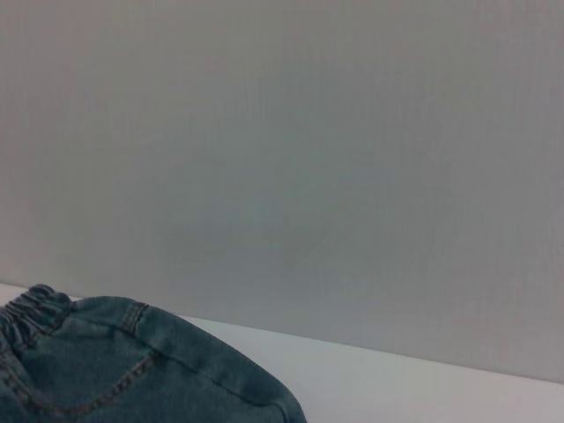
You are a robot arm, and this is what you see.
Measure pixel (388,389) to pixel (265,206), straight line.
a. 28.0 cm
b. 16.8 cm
b.
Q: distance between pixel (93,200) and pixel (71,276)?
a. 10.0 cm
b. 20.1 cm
a.
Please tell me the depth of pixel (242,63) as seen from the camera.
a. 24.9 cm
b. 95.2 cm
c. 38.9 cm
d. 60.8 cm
c.
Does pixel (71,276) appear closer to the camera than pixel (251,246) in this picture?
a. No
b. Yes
a.
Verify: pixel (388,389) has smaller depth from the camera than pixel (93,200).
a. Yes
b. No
a.
